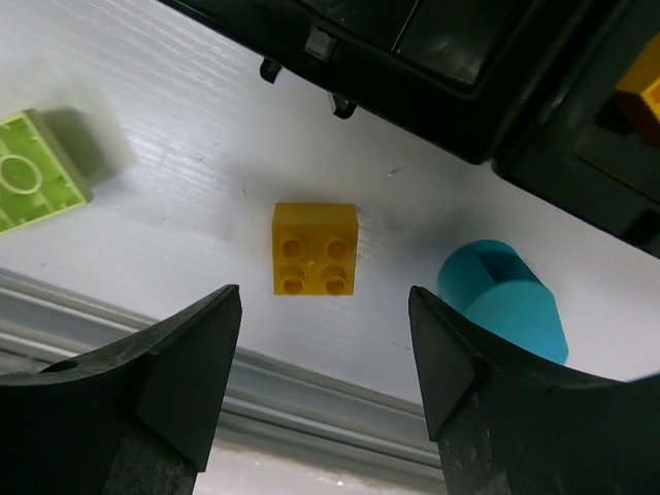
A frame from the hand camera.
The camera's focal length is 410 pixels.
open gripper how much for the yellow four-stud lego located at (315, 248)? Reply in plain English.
Edge to edge, the yellow four-stud lego located at (315, 248) spans 0.031 m.
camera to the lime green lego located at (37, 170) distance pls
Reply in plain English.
Looking through the camera, the lime green lego located at (37, 170) is about 0.131 m away.
